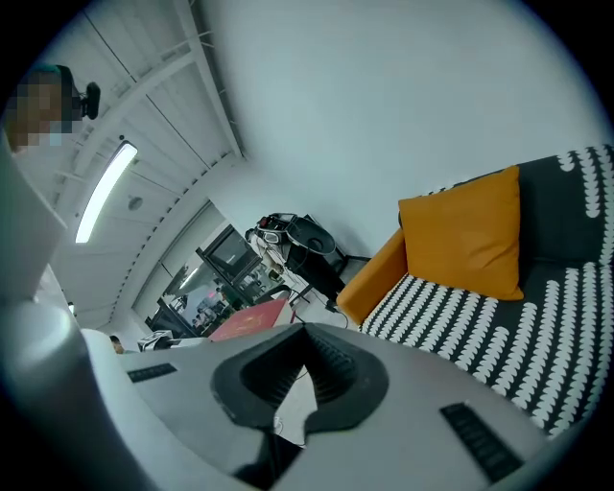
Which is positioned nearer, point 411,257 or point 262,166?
point 411,257

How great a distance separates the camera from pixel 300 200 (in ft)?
6.364

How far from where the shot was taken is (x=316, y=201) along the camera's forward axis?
5.302 feet

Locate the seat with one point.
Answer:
(461, 315)

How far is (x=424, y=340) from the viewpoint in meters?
0.351

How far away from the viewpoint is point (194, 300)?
242.8 cm

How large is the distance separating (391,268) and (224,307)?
9.953 feet

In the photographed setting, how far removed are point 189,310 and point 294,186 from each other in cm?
317.1

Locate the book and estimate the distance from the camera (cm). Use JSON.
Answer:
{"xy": [252, 317], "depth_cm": 28.0}

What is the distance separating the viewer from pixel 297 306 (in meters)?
2.232

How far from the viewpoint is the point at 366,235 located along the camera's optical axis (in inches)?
52.71

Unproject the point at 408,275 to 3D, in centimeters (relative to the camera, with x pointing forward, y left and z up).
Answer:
(65.1, -51.4, -14.5)

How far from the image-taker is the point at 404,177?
2.073ft

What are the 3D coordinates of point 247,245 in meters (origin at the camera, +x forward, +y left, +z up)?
(2.447, 1.048, 0.041)

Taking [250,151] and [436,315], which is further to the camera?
[250,151]

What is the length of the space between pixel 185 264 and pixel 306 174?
8.835 feet

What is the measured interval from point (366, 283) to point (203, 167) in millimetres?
2755

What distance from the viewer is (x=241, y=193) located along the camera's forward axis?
2177 mm
